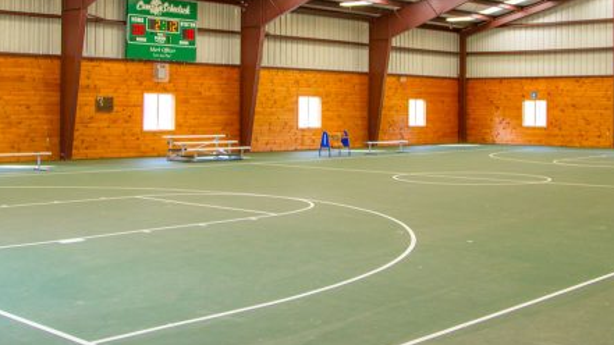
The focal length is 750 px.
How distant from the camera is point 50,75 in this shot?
28.1 m

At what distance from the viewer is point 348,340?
21.9 ft

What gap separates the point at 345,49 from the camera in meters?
37.2

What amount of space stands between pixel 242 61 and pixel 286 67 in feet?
9.49

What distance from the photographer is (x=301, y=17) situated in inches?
1385

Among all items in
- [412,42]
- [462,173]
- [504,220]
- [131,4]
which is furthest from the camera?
[412,42]

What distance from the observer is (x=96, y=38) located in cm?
2916

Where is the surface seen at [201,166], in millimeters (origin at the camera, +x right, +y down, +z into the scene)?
(-3641, -257, 26372)

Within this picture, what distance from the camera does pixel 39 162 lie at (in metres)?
26.5

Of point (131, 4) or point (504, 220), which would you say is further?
point (131, 4)

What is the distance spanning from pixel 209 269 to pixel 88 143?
20.9 metres

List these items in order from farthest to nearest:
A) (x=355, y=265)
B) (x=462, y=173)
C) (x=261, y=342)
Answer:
(x=462, y=173) → (x=355, y=265) → (x=261, y=342)

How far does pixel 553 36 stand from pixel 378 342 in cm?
3538

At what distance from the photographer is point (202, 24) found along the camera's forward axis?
31911mm

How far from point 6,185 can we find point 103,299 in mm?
12752

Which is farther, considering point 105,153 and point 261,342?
point 105,153

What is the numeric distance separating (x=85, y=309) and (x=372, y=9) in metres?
30.6

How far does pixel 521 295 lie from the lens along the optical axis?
26.7ft

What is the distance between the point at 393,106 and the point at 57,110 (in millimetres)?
17636

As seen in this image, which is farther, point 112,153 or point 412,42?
point 412,42

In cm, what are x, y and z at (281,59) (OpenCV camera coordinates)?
(-114, -531, 3463)

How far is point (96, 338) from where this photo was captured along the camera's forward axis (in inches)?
270

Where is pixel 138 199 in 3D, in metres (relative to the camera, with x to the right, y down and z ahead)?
(-3.66, 0.56, 16.79)
